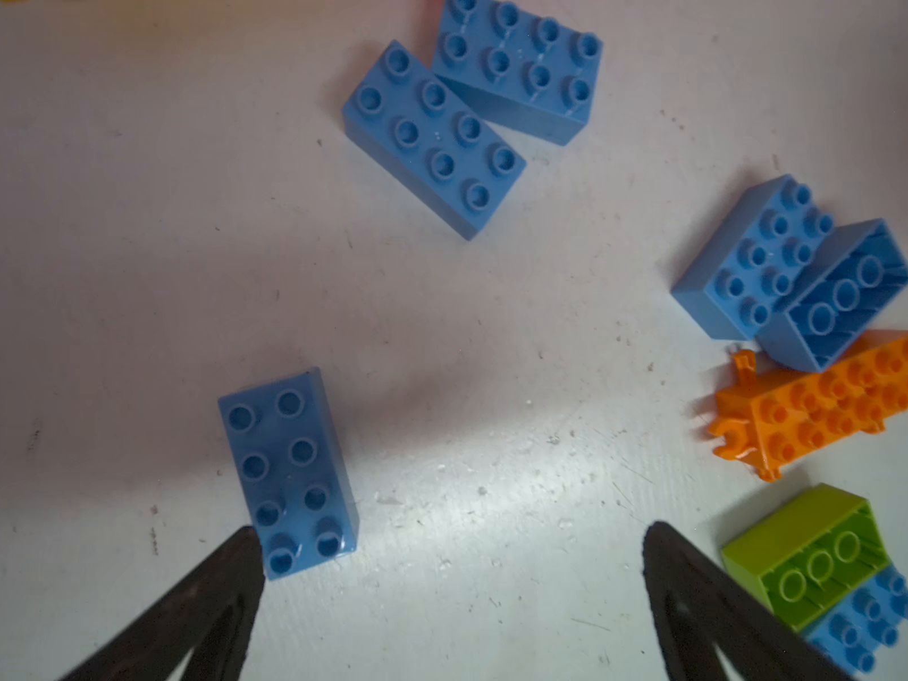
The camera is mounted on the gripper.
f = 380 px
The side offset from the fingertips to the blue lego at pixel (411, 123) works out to 12 mm to the left.
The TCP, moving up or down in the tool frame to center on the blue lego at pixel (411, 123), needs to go 89 mm up.
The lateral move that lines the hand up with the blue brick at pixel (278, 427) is 58 mm to the left.
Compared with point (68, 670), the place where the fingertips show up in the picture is higher.
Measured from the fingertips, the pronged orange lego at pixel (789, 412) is 164 mm away.
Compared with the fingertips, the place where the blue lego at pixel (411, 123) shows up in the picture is higher.
